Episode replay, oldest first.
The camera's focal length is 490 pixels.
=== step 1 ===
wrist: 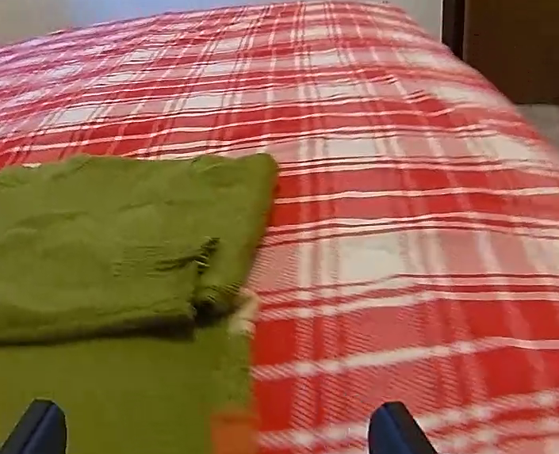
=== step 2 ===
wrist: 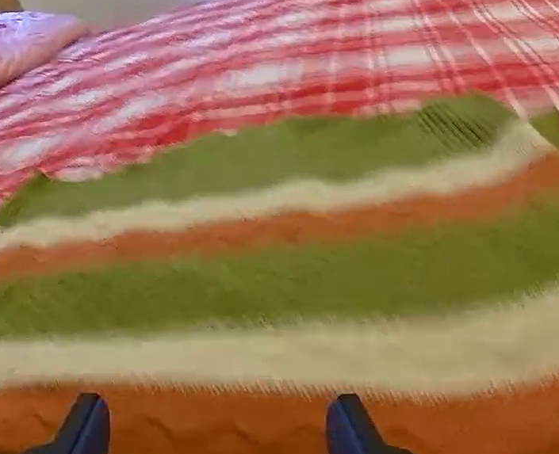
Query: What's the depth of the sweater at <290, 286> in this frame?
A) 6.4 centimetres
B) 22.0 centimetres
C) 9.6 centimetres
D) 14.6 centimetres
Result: B
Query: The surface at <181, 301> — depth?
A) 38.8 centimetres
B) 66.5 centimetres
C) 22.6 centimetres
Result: C
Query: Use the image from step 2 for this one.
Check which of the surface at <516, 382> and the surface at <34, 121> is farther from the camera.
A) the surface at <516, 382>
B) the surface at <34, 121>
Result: B
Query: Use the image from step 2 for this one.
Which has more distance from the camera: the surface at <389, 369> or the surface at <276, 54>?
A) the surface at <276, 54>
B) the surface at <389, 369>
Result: A
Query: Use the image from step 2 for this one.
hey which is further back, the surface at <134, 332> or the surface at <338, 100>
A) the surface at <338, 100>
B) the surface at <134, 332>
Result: A
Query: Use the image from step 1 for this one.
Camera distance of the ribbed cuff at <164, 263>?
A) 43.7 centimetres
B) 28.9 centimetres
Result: B
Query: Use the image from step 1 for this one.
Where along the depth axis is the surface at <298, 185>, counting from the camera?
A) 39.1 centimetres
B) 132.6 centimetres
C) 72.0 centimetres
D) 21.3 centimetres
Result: A
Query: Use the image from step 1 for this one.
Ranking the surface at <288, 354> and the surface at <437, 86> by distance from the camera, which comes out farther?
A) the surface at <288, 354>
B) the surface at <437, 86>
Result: B
